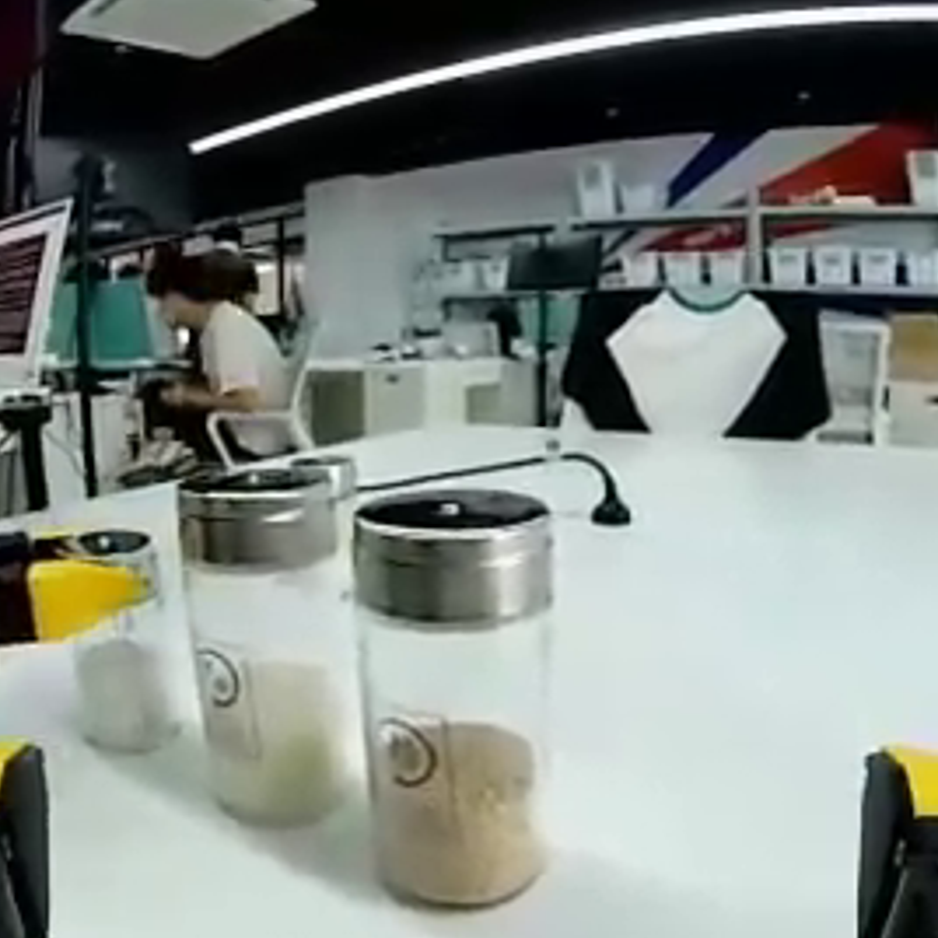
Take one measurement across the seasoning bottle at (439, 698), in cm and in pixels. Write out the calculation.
Actual size ≈ 4.8 cm
Endpoints: (365, 698), (547, 698)
Size in the image = 547 - 365 = 182 px
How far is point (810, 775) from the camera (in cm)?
24.1
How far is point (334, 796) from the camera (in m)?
0.24
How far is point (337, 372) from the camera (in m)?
3.80
